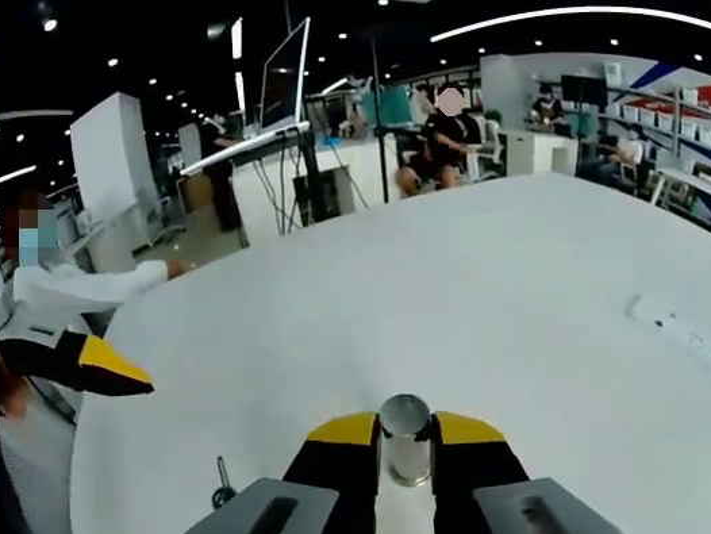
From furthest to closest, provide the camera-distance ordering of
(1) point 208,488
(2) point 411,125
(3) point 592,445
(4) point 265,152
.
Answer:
(2) point 411,125, (4) point 265,152, (1) point 208,488, (3) point 592,445

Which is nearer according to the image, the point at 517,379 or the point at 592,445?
the point at 592,445

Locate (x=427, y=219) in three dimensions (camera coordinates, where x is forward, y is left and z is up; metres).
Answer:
(0.436, -0.112, 0.075)

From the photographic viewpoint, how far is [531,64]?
340.2 cm

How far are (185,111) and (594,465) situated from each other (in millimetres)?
5211

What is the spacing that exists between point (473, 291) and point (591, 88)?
12.582ft

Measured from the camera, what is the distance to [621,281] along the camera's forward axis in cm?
22.0

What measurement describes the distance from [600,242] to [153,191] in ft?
14.529

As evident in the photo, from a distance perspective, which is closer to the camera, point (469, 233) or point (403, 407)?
point (403, 407)

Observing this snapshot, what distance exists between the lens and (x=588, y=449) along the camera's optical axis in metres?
0.099

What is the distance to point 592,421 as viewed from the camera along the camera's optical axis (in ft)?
0.371

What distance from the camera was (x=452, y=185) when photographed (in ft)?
6.071

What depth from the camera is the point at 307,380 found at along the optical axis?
0.647 ft

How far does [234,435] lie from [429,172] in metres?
2.210

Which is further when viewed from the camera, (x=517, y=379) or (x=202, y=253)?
(x=202, y=253)

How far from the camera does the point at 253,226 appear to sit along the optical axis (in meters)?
1.895

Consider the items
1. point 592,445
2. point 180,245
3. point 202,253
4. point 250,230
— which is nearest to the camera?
point 592,445

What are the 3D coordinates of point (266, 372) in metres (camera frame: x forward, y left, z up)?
(0.209, 0.072, -0.082)

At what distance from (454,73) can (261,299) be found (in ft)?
19.110

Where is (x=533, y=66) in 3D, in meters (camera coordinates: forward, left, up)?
(3.408, -2.956, 3.671)

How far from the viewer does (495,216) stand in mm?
417

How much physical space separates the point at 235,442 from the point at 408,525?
0.121 metres

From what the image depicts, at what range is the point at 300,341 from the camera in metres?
0.236
